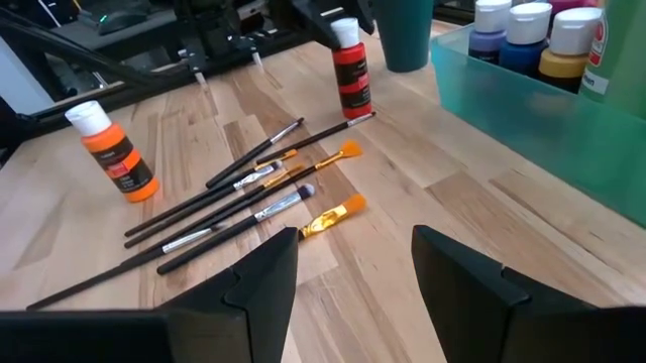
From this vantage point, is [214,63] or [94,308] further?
[214,63]

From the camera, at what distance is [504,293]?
0.062 meters

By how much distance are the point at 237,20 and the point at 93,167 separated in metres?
0.272

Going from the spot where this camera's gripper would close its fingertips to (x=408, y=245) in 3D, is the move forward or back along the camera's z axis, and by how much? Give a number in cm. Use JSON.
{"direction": "forward", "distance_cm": 11.1}

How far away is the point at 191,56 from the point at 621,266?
0.649 metres

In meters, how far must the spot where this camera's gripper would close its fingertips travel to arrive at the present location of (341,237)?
0.131

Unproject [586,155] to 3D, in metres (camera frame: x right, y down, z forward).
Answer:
(0.165, -0.017, 0.208)

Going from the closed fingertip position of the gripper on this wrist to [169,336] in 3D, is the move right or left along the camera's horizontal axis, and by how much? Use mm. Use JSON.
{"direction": "left", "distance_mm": 28}

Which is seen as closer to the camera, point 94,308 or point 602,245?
point 602,245

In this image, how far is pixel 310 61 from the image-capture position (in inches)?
21.55

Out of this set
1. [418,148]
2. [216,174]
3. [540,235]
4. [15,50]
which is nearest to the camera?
[540,235]

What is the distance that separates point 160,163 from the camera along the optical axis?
0.380 metres

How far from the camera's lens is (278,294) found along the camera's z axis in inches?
3.07

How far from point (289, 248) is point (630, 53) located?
20.5 cm

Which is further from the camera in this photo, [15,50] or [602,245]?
[15,50]

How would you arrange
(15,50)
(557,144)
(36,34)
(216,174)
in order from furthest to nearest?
(15,50), (36,34), (216,174), (557,144)

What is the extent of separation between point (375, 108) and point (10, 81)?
3947mm

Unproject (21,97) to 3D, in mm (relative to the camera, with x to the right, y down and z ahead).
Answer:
(-2839, -780, 2980)

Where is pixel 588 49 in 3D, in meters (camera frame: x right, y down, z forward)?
(0.164, -0.084, 0.205)

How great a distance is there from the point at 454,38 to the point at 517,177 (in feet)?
0.533

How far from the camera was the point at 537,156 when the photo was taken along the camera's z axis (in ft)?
0.815

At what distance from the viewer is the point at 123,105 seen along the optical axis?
567 mm

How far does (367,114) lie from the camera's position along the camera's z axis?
1.192ft

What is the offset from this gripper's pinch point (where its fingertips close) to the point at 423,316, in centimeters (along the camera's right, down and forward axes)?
(4.2, 5.6, 7.2)

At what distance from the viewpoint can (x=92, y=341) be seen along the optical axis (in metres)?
0.035

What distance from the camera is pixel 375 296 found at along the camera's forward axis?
19.6cm

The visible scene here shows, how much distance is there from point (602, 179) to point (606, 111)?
48 millimetres
